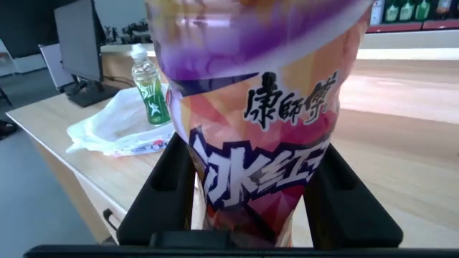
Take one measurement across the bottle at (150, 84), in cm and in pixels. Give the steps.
Physical span ≈ 5.6 cm
Endpoints: (139, 88), (160, 81)
Apparent span = √((160 - 139)² + (88 - 81)²) = 22 px
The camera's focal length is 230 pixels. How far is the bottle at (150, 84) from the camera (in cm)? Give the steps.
Depth = focal length · physical span / apparent span = 230 · 5.6 / 22 = 58.5 cm
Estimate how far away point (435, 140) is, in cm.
38.8
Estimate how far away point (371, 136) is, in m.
0.426
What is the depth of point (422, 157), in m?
0.361
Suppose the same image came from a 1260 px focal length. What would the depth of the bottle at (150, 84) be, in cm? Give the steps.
Depth = focal length · physical span / apparent span = 1260 · 5.6 / 22 = 320.7 cm
